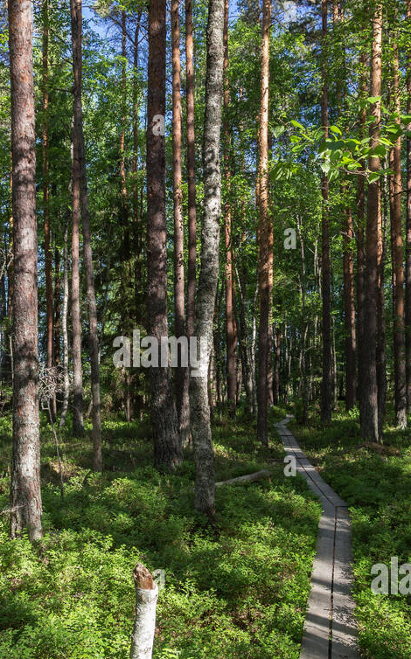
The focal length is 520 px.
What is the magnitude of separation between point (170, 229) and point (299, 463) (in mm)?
16912

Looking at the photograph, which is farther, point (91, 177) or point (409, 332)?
point (91, 177)

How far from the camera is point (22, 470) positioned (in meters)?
7.87

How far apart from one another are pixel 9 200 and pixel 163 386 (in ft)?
57.3

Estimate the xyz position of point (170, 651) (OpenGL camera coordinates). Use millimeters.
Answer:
(-350, -3316, -5007)

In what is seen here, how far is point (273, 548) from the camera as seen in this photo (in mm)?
8371

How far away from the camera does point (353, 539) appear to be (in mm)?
9731

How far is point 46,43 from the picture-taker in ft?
67.9

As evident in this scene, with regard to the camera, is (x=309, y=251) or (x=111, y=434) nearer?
(x=111, y=434)

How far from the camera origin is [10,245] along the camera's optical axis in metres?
28.2

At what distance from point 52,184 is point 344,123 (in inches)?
744

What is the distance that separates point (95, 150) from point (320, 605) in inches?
973

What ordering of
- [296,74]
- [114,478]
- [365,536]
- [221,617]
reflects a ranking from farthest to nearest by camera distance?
[296,74] > [114,478] > [365,536] > [221,617]

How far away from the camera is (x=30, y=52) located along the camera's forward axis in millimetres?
8718

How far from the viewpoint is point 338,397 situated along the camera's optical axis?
47149mm

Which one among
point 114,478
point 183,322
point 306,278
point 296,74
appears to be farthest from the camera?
point 306,278

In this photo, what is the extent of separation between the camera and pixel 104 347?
79.1 ft

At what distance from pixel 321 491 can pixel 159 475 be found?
13.6 feet

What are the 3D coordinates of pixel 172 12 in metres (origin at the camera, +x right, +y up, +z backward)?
(-1.13, 9.88, -17.96)

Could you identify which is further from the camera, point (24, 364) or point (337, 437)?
point (337, 437)

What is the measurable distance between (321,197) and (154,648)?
17734 millimetres

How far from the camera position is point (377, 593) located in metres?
7.32

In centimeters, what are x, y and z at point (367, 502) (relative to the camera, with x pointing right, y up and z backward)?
(364, -397, -1181)
